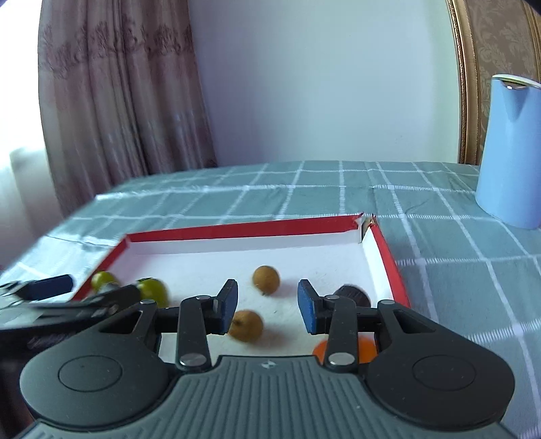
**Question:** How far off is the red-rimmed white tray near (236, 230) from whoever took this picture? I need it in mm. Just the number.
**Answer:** 299

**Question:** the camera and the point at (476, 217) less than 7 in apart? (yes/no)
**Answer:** no

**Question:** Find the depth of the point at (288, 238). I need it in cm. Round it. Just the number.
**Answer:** 29

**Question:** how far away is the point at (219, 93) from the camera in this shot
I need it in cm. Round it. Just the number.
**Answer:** 118

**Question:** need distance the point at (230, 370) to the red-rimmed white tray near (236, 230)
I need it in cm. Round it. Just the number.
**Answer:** 25

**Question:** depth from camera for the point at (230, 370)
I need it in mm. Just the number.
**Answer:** 53

